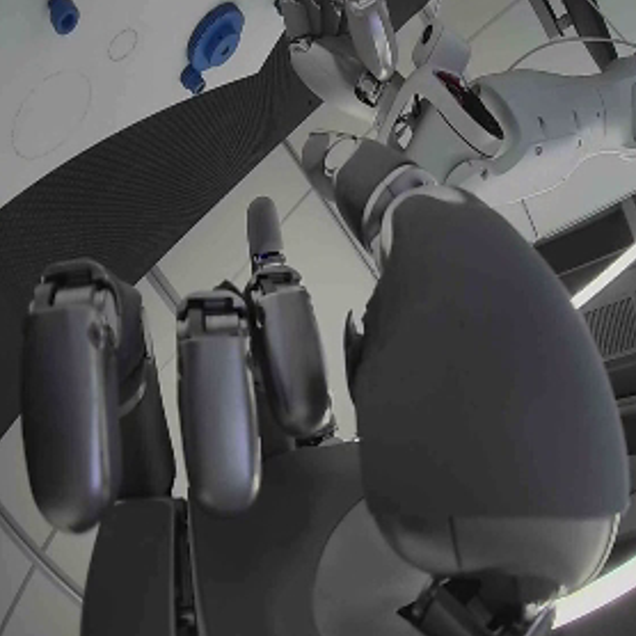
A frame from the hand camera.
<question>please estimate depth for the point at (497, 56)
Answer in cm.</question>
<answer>105.6</answer>
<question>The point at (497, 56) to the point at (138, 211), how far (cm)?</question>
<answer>151.6</answer>
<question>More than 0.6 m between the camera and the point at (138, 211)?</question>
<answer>no</answer>
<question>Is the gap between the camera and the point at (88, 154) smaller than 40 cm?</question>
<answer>yes</answer>
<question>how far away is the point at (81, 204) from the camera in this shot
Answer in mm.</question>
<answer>281</answer>
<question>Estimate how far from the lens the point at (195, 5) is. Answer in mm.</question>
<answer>185</answer>
